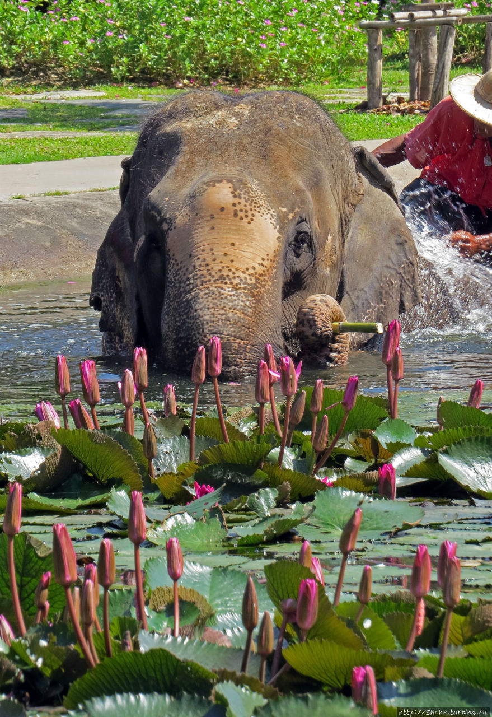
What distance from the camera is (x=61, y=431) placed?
18.8 ft

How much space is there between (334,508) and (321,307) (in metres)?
6.72

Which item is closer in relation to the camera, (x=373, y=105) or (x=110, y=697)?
(x=110, y=697)

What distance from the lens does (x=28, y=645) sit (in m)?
3.46

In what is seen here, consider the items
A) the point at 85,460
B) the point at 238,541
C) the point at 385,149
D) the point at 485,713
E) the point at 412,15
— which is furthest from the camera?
the point at 412,15

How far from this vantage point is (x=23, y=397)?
37.6ft

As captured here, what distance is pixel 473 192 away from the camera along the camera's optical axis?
1897 cm

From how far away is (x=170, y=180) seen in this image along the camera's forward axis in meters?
12.4

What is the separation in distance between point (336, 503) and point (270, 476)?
1.51 ft

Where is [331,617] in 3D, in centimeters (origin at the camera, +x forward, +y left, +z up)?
(340, -13, -39)

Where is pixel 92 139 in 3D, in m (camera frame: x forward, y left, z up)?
(36.47, 2.51, 3.57)

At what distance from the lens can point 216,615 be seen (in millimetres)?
3943

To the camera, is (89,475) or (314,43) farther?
(314,43)

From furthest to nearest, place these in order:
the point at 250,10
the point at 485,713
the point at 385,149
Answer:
the point at 250,10, the point at 385,149, the point at 485,713

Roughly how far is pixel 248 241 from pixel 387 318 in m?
3.06

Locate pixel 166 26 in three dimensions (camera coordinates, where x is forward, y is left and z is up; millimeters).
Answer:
(57969, 2066, 8634)

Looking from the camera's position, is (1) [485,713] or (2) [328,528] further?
(2) [328,528]

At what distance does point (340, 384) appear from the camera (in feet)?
37.9

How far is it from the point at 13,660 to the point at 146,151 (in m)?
10.2

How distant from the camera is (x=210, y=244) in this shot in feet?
37.4

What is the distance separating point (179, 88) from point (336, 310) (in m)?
41.9

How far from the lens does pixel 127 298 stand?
1405 centimetres

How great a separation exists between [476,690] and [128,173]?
1123cm
